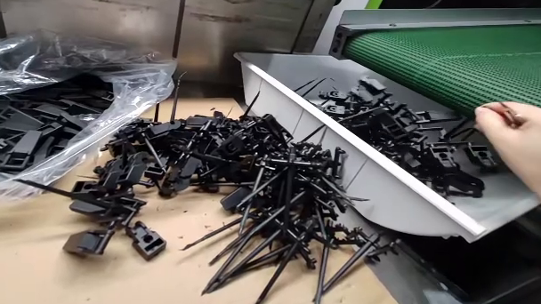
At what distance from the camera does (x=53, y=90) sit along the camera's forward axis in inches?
15.28

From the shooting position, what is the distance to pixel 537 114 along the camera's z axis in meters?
0.232

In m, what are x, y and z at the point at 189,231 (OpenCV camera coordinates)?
(-0.080, 0.096, 0.312)

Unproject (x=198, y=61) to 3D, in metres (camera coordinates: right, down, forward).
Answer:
(-0.187, -0.301, 0.669)

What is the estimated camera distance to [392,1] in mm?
1843

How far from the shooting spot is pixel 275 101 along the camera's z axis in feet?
1.464

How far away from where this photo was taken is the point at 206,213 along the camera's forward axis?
33.0 cm

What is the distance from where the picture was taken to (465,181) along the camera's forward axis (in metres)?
0.445

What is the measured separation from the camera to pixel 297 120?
42.1cm

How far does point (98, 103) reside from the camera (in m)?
0.394

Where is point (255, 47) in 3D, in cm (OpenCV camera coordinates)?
(-3.2, -29.5, 56.2)

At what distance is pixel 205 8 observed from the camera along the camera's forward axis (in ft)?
1.403
